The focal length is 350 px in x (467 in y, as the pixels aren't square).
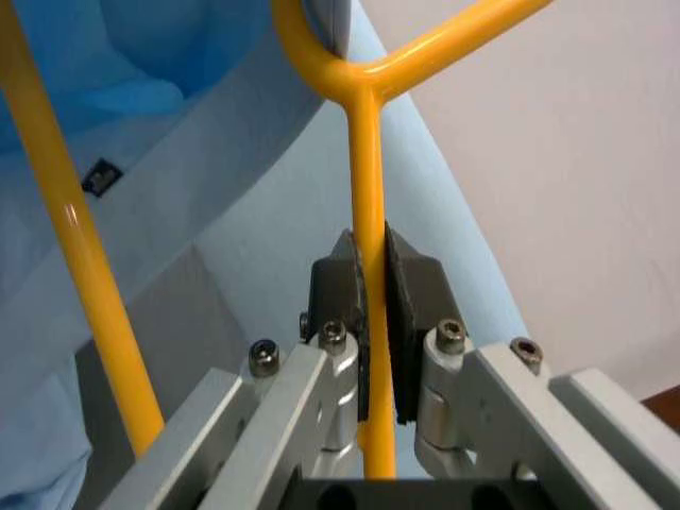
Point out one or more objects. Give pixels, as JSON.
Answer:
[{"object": "small dark label", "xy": [101, 175]}]

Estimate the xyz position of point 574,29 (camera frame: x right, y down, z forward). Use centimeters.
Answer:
(34.9, -25.1, 50.2)

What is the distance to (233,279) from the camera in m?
0.571

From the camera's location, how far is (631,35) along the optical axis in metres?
0.483

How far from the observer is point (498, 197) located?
23.18 inches

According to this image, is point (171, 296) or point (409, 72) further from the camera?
point (171, 296)

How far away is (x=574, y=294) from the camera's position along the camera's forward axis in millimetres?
585

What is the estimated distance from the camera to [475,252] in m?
0.505

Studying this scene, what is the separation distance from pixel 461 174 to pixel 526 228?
12.9 centimetres

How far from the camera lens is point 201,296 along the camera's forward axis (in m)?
0.530

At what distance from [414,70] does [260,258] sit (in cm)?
46.3

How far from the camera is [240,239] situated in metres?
0.556

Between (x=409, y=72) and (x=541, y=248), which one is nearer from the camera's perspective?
(x=409, y=72)

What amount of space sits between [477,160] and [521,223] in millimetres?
109

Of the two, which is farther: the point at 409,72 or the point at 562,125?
the point at 562,125

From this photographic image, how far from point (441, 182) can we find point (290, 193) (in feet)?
0.732

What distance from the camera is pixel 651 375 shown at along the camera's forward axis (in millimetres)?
575

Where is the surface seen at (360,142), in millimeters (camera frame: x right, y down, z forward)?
(8, -29, 118)
